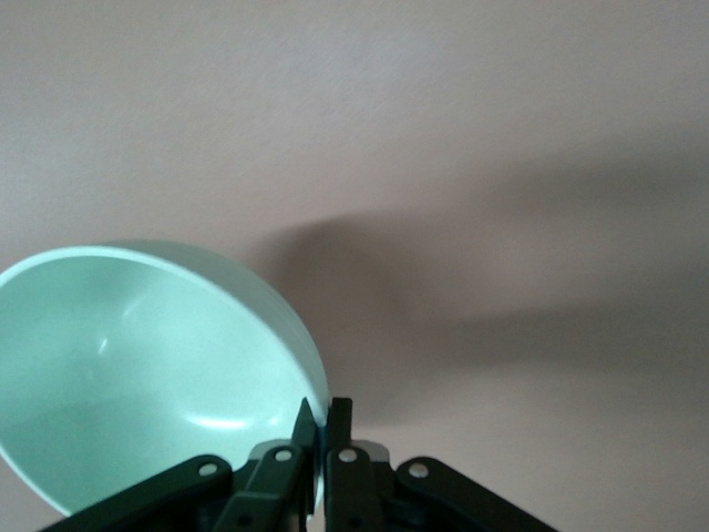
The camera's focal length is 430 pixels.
(1) The point at [358, 172] or the point at [480, 444], farther from camera? Tell me briefly.
Solution: Probably the point at [480, 444].
(2) The point at [370, 254] or the point at [189, 343], farther from camera? Tell me briefly.
Solution: Probably the point at [370, 254].
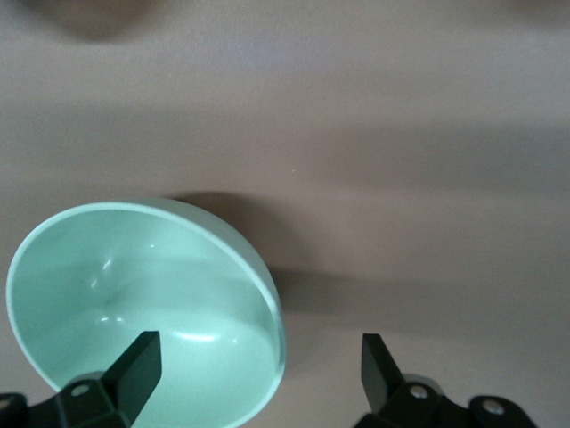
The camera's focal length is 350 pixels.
(3) The point at [201, 398] or the point at [521, 130], farther from camera? Tell me briefly.
Solution: Probably the point at [201, 398].
